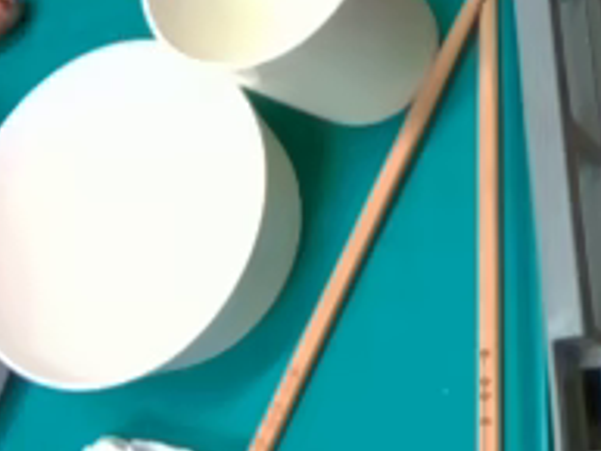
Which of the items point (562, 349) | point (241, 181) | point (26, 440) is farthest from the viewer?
point (26, 440)

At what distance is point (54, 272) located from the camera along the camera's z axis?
40.6 cm

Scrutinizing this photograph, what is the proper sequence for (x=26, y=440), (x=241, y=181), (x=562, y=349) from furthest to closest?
(x=26, y=440) > (x=241, y=181) > (x=562, y=349)

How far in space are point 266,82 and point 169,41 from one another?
3.0 cm

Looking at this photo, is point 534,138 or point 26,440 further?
point 26,440

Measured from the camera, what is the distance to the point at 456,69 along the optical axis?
362 millimetres

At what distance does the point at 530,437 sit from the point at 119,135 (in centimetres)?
19.4

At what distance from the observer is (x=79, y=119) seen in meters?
0.40

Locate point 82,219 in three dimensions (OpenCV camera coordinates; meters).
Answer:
(-0.078, -0.003, 0.416)

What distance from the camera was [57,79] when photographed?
39.1 centimetres

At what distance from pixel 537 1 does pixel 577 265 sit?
68mm

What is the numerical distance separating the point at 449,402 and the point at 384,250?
5.9 cm

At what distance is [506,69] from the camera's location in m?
0.35

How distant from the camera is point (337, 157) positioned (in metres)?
0.38

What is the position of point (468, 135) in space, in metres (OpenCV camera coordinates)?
(0.059, -0.032, 0.354)

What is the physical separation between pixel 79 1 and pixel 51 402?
0.554 feet

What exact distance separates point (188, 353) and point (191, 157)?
0.282ft

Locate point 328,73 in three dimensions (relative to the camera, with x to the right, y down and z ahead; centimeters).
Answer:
(1.0, -4.7, 32.0)

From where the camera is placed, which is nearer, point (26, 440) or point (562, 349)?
point (562, 349)

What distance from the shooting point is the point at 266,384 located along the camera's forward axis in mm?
371

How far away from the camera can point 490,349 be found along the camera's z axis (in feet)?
1.07

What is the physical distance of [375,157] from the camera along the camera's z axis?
371mm
